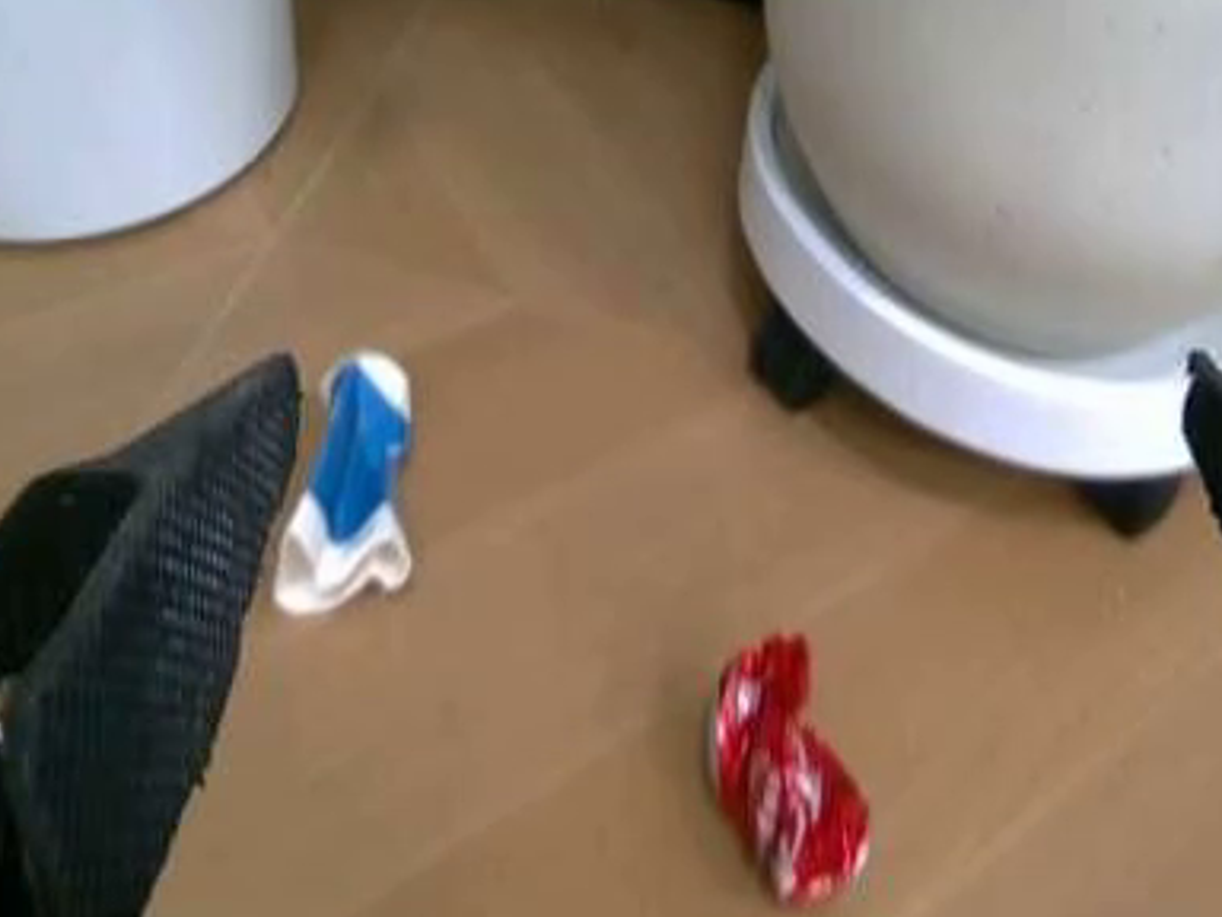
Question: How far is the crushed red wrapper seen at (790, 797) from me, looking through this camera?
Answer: 48.9 cm

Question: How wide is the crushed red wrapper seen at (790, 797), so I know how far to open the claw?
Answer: 5.8 cm

